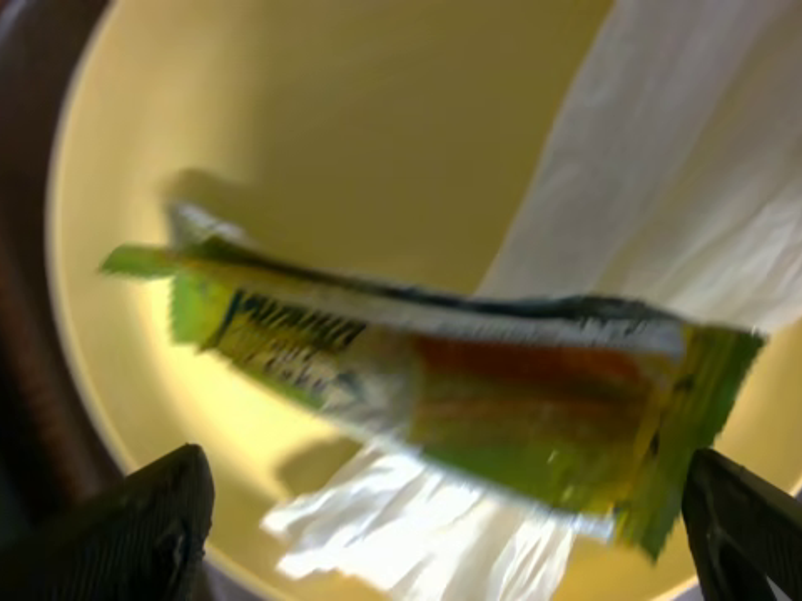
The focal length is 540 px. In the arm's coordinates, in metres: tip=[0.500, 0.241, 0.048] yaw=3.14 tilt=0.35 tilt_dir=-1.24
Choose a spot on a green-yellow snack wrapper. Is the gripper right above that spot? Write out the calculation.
Green-yellow snack wrapper: pixel (558, 394)
Where the gripper would land: (449, 463)
Gap right in the image ≈ 0.021 m
Gap up in the image ≈ 0.014 m
Image right, in the arm's axes = (cos(yaw), sin(yaw)) = (cos(3.14), sin(3.14)) = (-1.000, 0.002)
Image up, in the arm's axes = (-sin(yaw), cos(yaw)) = (-0.002, -1.000)
Move = gap right · image right + gap up · image up = 0.021 · (-1.000, 0.002) + 0.014 · (-0.002, -1.000) = (-0.021, -0.014) m
Goal = tip + move = (0.500, 0.241) + (-0.021, -0.014) = (0.479, 0.227) m
Length of the move = √((-0.021)² + (-0.014)²) = 0.025 m
Lined up (within 0.02 m)? 0.025 ≥ 0.02, so no
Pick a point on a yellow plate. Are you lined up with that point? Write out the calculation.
Yellow plate: pixel (340, 117)
Where the gripper would land: (449, 463)
Gap right in the image ≈ -0.032 m
Gap up in the image ≈ 0.076 m
Image right, in the arm's axes = (cos(yaw), sin(yaw)) = (cos(3.14), sin(3.14)) = (-1.000, 0.002)
Image up, in the arm's axes = (-sin(yaw), cos(yaw)) = (-0.002, -1.000)
Move = gap right · image right + gap up · image up = -0.032 · (-1.000, 0.002) + 0.076 · (-0.002, -1.000) = (0.032, -0.076) m
Goal = tip + move = (0.500, 0.241) + (0.032, -0.076) = (0.532, 0.165) m
Length of the move = √(0.032² + (-0.076)²) = 0.082 m
Lined up (within 0.02 m)? 0.082 ≥ 0.02, so no
